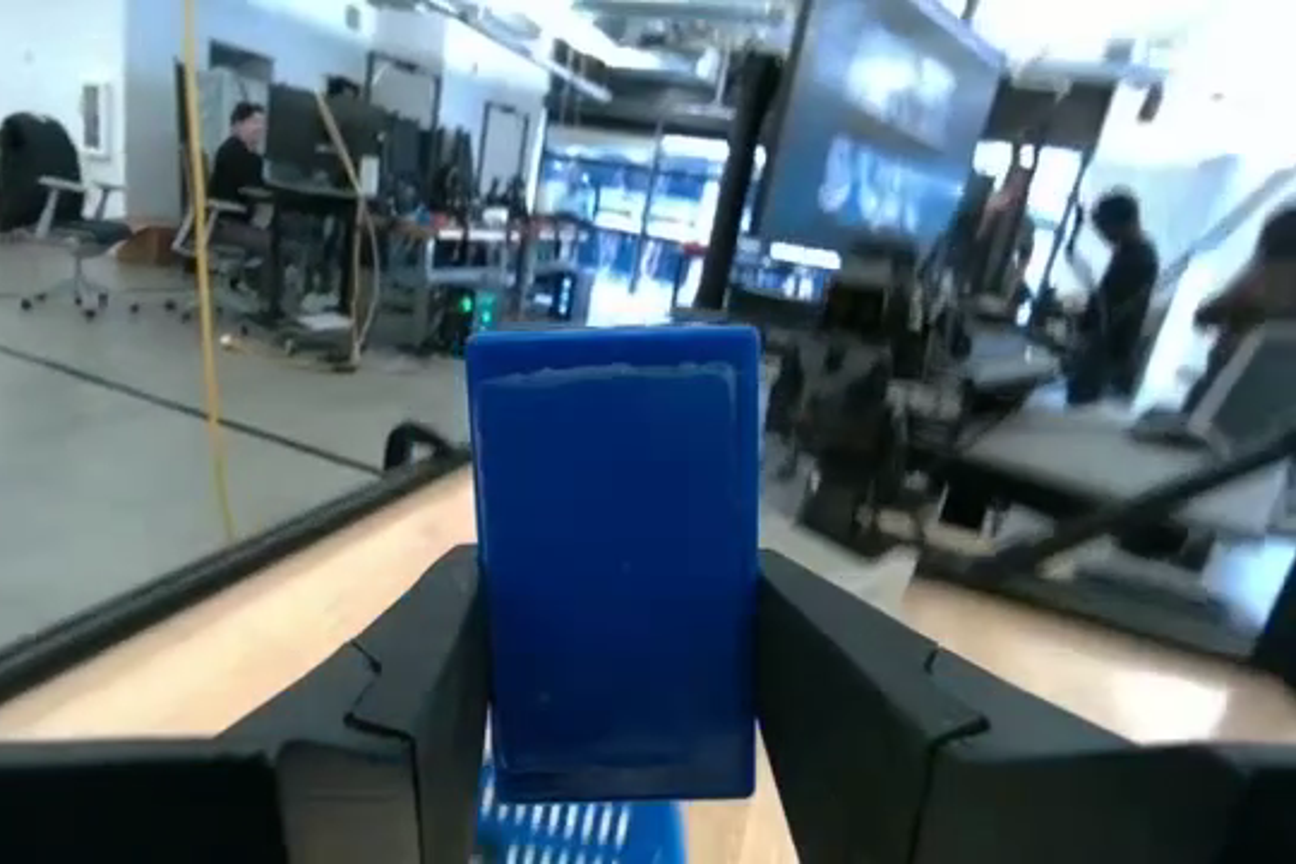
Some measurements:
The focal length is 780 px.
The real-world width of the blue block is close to 3 centimetres.
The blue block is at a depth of 9 centimetres.
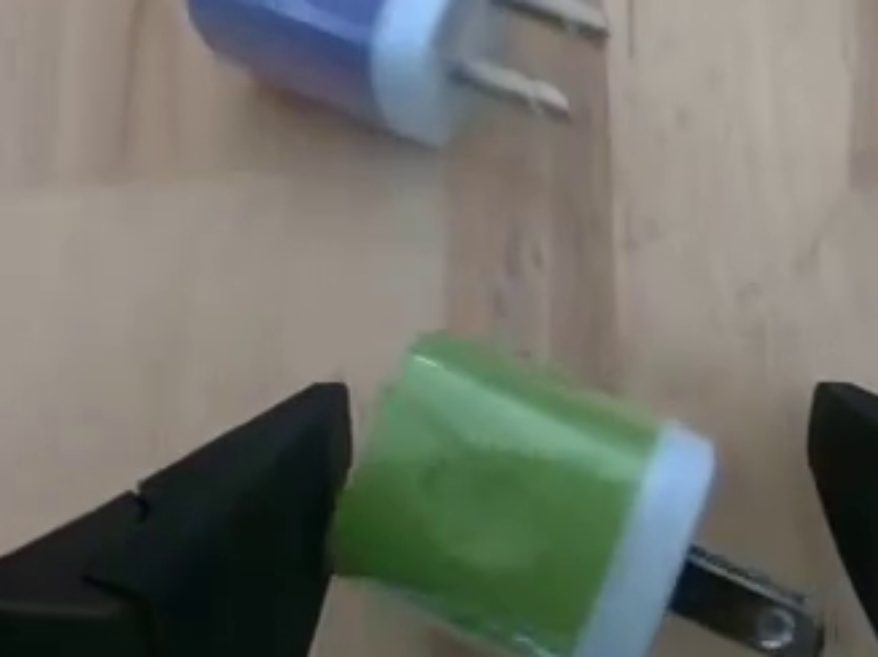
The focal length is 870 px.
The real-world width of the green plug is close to 3 centimetres.
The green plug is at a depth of 8 centimetres.
